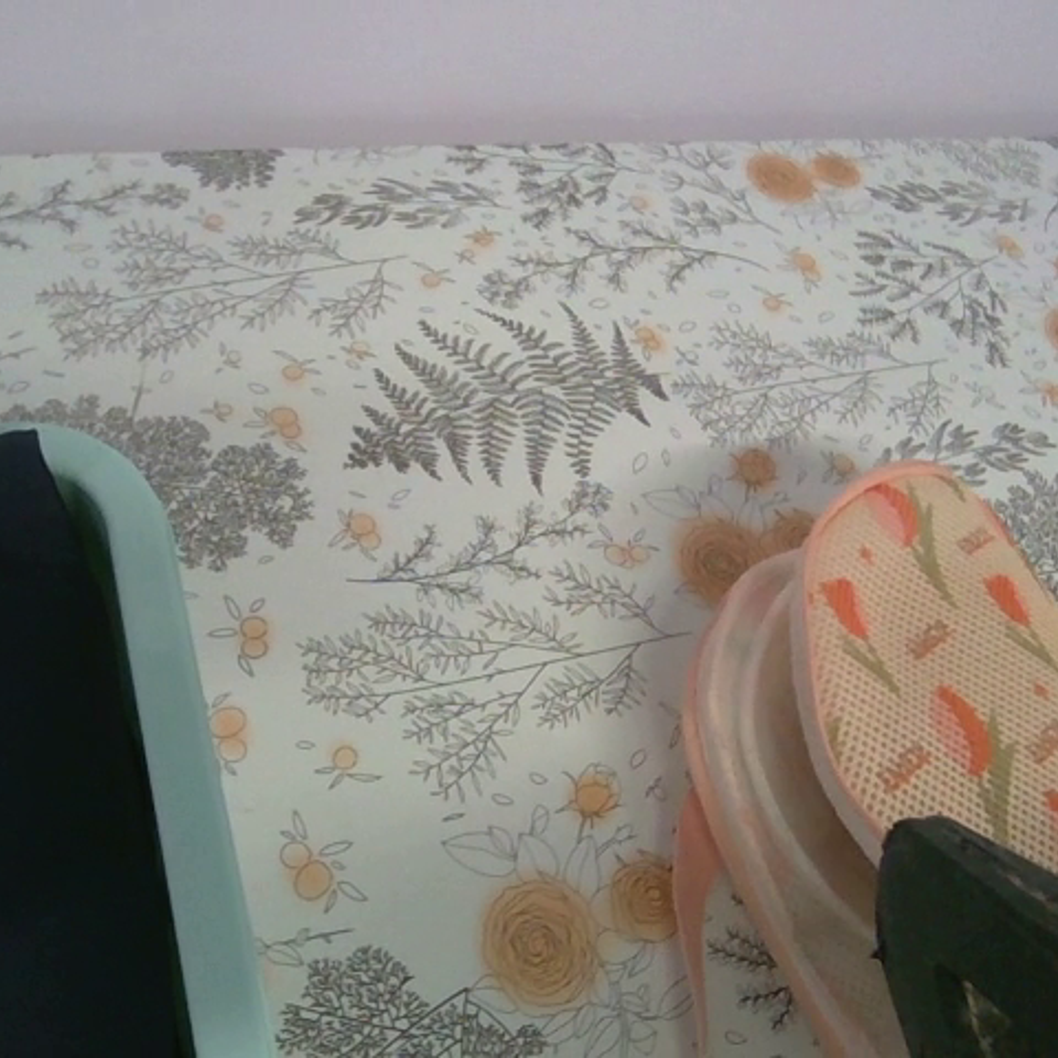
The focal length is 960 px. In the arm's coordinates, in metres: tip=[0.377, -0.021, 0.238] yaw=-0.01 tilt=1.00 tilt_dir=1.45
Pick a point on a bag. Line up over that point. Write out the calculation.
Bag: at (992, 684)
Where the gripper would land: (302, 1031)
Gap right in the picture ≈ 0.226 m
Gap up in the picture ≈ 0.104 m
Picture right, in the arm's axes = (cos(yaw), sin(yaw)) = (cos(-0.01), sin(-0.01)) = (1.000, -0.010)
Picture up, in the arm's axes = (-sin(yaw), cos(yaw)) = (0.010, 1.000)
Move = gap right × picture right + gap up × picture up = 0.226 × (1.000, -0.010) + 0.104 × (0.010, 1.000) = (0.227, 0.102) m
Target = tip + move = (0.377, -0.021) + (0.227, 0.102) = (0.604, 0.081) m
Distance to move = √(0.227² + 0.102²) = 0.249 m
Lined up before moving (within 0.02 m)? 0.249 ≥ 0.02, so no
